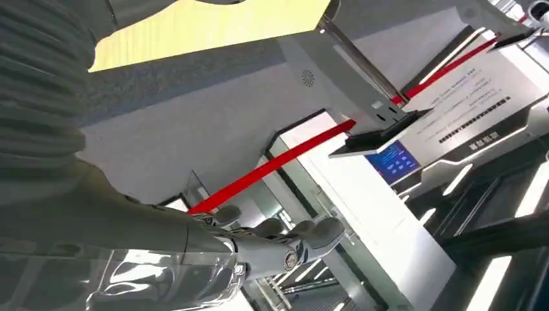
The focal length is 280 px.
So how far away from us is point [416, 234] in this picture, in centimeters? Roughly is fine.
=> 348cm.
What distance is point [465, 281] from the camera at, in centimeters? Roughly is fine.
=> 317cm.
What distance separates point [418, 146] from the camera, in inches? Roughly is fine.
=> 262in.
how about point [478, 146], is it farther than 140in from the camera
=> Yes.
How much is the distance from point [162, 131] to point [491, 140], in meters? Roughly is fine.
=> 6.71m.
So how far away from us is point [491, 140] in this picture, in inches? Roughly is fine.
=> 233in.
